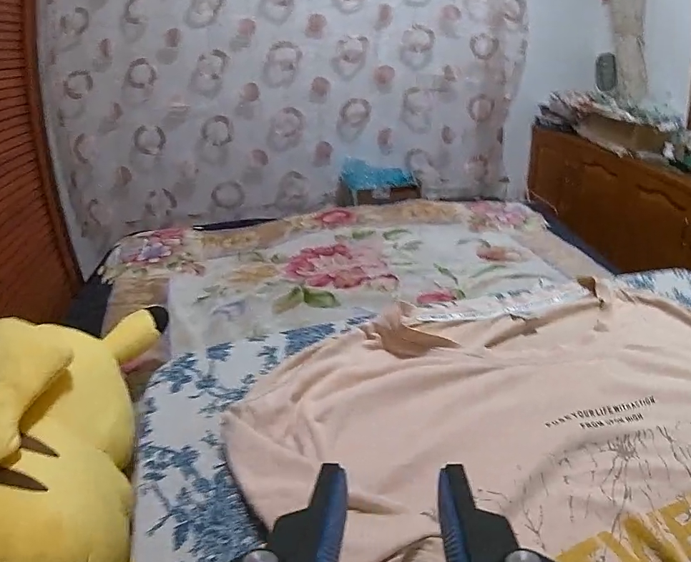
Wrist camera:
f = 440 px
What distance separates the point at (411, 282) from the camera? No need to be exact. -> 105 cm.
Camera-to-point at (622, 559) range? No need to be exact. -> 17 cm.
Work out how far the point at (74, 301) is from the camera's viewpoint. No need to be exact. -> 98 cm.
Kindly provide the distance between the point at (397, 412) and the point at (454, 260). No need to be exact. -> 92 cm.
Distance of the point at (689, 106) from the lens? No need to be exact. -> 148 cm.
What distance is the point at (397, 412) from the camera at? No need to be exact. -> 29 cm.
